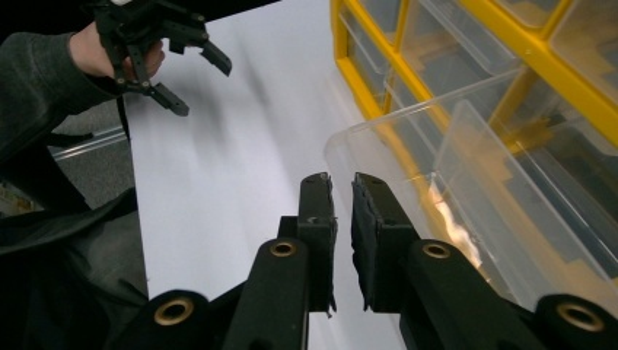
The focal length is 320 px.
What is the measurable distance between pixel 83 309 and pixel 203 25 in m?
0.38

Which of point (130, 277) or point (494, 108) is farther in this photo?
point (130, 277)

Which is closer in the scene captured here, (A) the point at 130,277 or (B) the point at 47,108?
(B) the point at 47,108

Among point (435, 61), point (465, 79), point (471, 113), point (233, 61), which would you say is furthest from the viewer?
point (233, 61)

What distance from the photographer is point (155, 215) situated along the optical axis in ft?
1.21

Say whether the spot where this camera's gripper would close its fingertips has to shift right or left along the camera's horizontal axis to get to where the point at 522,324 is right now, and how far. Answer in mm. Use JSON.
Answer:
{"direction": "right", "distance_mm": 24}

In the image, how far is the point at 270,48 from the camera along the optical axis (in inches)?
19.95

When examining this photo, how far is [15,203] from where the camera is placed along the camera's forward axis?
108.8 cm

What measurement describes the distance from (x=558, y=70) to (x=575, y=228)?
11.3cm

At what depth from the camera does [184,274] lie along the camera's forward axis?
1.080 ft

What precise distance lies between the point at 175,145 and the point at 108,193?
888 millimetres

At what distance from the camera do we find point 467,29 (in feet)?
0.63

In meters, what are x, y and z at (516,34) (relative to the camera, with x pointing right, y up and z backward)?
(0.109, 0.073, -0.164)

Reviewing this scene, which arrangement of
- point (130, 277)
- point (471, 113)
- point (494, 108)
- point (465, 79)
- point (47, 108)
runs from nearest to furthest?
point (471, 113) → point (494, 108) → point (465, 79) → point (47, 108) → point (130, 277)

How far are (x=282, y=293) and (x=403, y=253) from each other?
0.03 metres

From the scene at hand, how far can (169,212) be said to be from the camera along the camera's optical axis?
1.213 feet

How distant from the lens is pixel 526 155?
0.23m

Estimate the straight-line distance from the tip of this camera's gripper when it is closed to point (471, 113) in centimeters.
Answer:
10.3

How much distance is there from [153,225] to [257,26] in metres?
0.37

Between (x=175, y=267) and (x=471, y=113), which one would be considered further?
(x=175, y=267)

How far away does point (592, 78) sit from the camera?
0.14 meters

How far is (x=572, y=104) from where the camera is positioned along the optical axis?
0.486 ft

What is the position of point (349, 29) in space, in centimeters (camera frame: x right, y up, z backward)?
(4.6, 16.8, -36.5)

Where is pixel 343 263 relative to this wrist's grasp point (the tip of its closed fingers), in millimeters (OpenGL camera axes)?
(26, -83, -208)

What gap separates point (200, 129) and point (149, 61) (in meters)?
0.10

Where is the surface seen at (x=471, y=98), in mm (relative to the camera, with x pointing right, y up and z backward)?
(89, 42, -174)

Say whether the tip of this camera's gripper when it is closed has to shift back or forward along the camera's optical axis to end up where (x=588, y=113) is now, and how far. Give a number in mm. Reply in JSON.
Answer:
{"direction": "forward", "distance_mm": 30}
